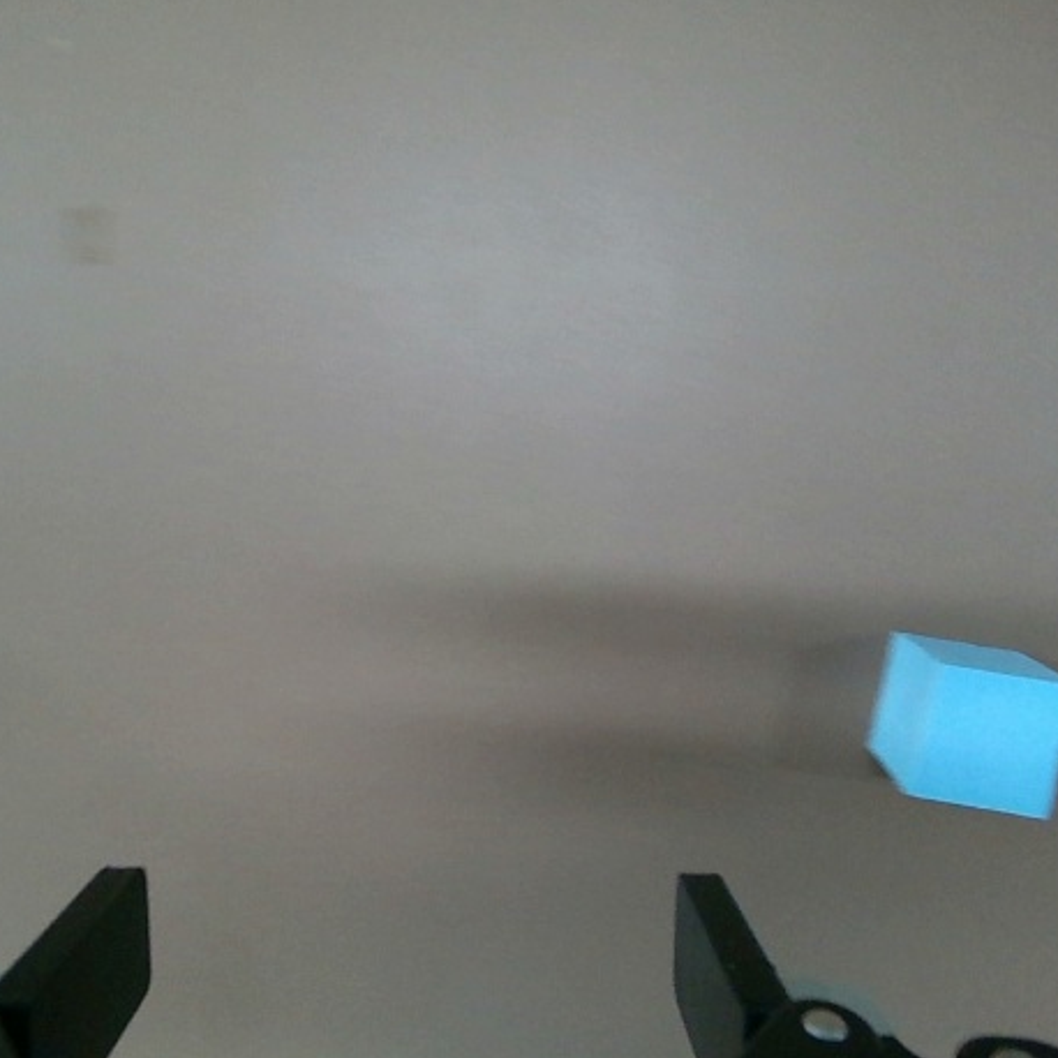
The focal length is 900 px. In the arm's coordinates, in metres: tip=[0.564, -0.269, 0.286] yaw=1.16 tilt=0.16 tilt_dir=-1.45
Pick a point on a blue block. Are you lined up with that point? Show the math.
Blue block: at (975, 726)
Spot straight below the gripper: (530, 578)
Error right in the image ≈ 0.188 m
Error up in the image ≈ -0.049 m
Image right, in the arm's axes = (cos(yaw), sin(yaw)) = (cos(1.16), sin(1.16)) = (0.399, 0.917)
Image up, in the arm's axes = (-sin(yaw), cos(yaw)) = (-0.917, 0.399)
Move = error right · image right + error up · image up = 0.188 · (0.399, 0.917) + (-0.049) · (-0.917, 0.399) = (0.120, 0.153) m
New position = tip + move = (0.564, -0.269) + (0.120, 0.153) = (0.684, -0.116) m
Distance to move = √(0.120² + 0.153²) = 0.194 m
Lined up (within 0.02 m)? 0.194 ≥ 0.02, so no
